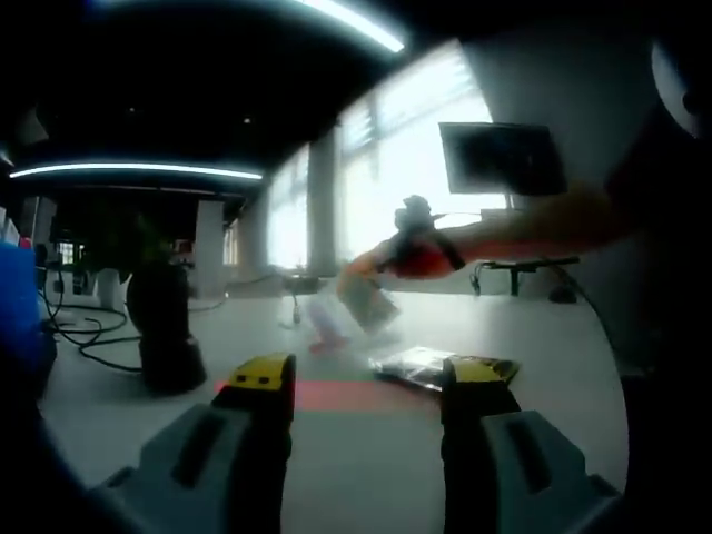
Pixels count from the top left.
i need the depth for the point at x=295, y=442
15.4 cm or so.

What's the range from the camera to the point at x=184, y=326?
Its depth is about 21.7 cm.

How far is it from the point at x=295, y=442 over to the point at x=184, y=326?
approx 19.0 cm

